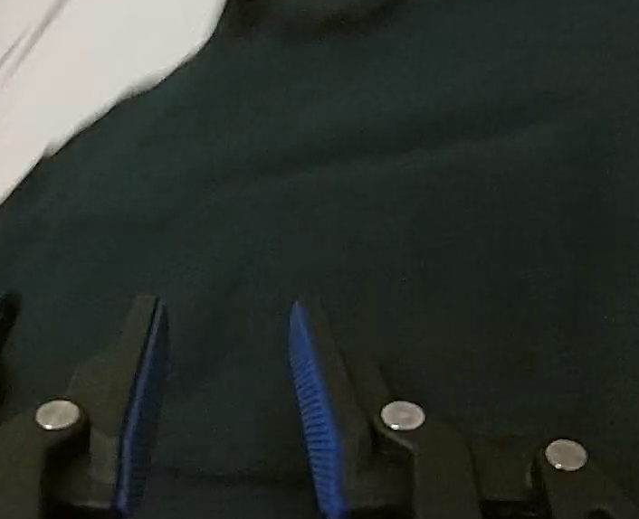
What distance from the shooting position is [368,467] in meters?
0.077

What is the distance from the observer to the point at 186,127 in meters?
0.244

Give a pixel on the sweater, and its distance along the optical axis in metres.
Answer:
(496,220), 0.150 metres

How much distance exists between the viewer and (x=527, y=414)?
128mm

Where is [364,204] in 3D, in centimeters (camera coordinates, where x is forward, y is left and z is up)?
(17.6, -1.4, 1.7)

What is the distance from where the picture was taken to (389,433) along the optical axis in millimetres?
81

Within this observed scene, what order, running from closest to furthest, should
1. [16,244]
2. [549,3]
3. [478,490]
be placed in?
[478,490] < [549,3] < [16,244]

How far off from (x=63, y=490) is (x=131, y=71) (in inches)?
11.97

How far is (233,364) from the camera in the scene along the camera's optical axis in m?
0.184

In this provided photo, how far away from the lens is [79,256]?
0.257 meters

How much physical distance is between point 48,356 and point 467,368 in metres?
0.199

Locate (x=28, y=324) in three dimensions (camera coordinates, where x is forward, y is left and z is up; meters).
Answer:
(0.265, 0.151, -0.039)

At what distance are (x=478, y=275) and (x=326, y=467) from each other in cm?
8.4

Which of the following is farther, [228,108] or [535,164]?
[228,108]

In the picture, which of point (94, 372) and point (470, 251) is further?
point (470, 251)

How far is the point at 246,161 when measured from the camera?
21.2 centimetres

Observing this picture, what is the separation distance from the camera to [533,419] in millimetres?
127

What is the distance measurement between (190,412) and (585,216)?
0.456 ft
